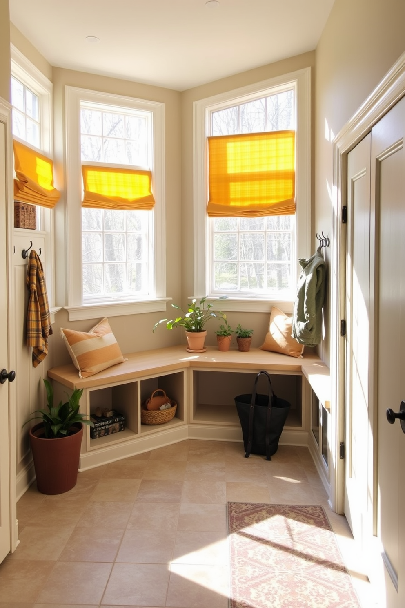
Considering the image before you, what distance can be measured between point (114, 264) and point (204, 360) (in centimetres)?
122

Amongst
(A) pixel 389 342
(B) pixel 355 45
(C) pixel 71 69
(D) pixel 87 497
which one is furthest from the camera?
(C) pixel 71 69

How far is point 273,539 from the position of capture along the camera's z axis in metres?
2.69

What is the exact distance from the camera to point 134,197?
443 cm

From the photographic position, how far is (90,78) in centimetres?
418

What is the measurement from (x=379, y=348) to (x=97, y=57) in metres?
3.23

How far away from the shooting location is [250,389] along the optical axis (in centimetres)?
458

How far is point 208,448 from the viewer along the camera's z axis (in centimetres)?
395

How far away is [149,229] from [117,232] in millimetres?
327

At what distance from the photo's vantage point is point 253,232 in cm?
449

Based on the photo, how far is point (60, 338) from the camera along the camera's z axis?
4.04 meters

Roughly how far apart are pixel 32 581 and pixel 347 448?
1794 mm

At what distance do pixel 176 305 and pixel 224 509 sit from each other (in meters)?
2.22

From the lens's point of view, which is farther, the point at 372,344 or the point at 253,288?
the point at 253,288

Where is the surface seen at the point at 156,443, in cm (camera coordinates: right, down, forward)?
(-38, 114, 398)

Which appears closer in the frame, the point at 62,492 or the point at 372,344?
the point at 372,344

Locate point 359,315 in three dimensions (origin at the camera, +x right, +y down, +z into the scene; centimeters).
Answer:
(83, 6, 256)

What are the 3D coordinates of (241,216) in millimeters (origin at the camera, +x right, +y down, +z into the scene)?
(353, -797, 4445)

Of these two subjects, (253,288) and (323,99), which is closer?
(323,99)

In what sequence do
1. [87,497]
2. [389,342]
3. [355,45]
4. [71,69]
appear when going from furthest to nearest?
[71,69], [87,497], [355,45], [389,342]

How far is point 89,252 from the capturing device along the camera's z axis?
14.1ft

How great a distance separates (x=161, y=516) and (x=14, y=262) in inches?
73.0

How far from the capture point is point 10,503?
8.36 ft
